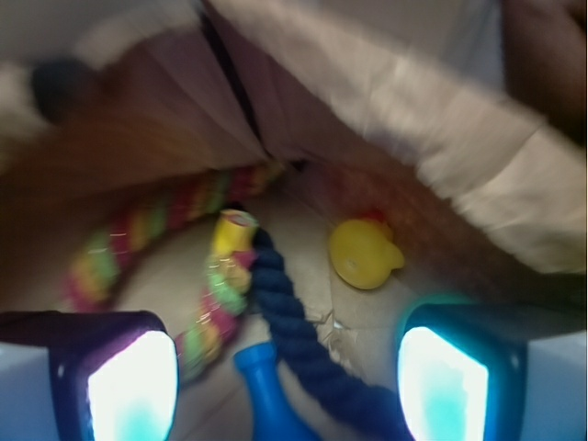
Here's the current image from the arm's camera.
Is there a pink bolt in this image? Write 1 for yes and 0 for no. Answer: 0
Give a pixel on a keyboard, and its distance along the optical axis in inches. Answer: not in this picture
the depth at the paper wall at (441, 119) in inches? Answer: 2.3
